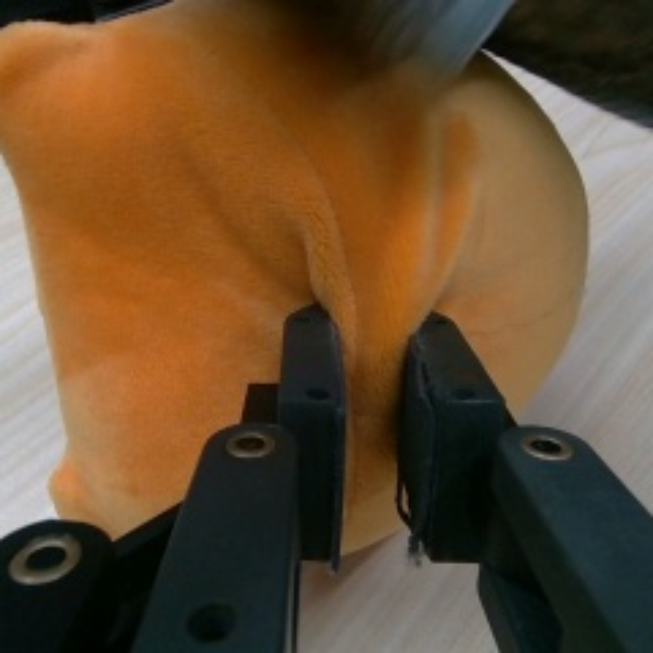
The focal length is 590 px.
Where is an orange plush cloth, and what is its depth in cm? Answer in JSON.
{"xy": [257, 178], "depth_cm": 11.6}
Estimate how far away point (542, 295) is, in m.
0.13
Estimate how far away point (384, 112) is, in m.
0.12
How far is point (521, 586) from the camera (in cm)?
7.1
